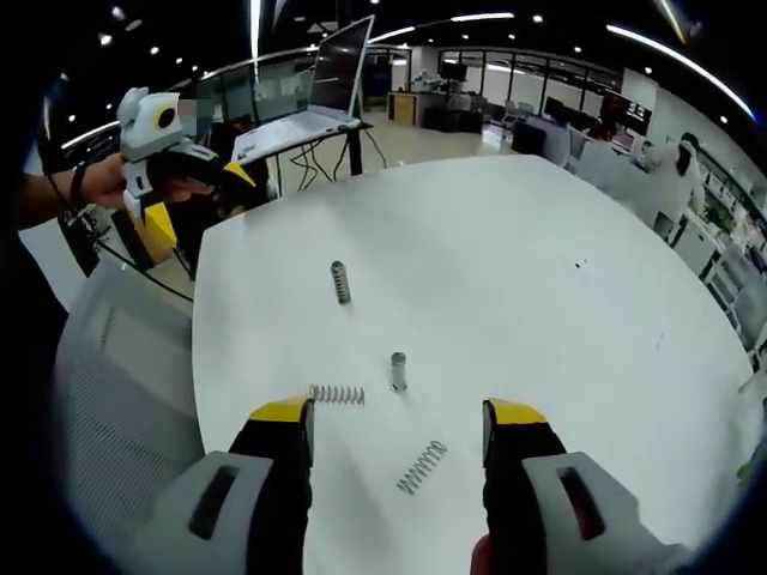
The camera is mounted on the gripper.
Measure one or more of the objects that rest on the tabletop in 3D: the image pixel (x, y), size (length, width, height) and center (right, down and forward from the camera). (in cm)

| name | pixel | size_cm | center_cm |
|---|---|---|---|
| metal spring | [338, 271] | [1.6, 0.9, 5.6] | [-4.7, -0.1, 28.5] |

